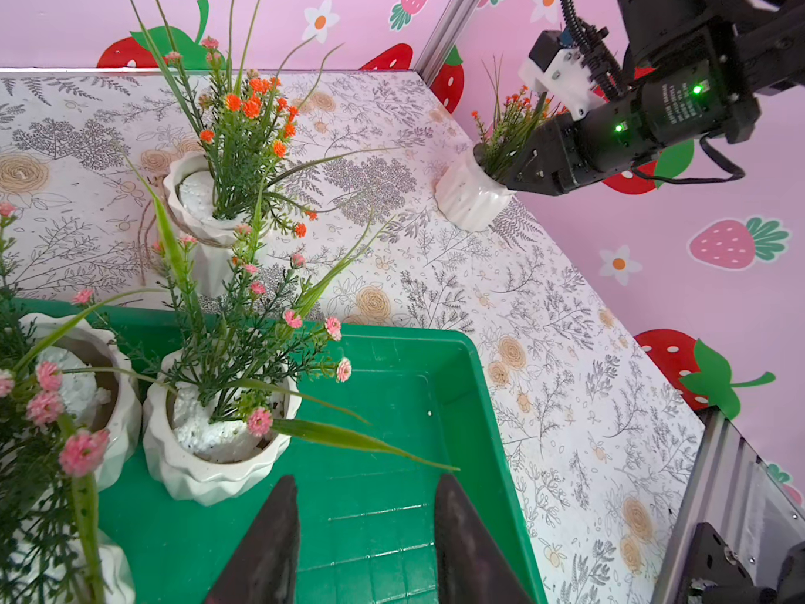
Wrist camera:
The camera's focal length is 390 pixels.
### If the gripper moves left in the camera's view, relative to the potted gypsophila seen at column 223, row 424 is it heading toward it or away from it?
toward it

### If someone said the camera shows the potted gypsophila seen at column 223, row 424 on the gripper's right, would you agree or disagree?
disagree

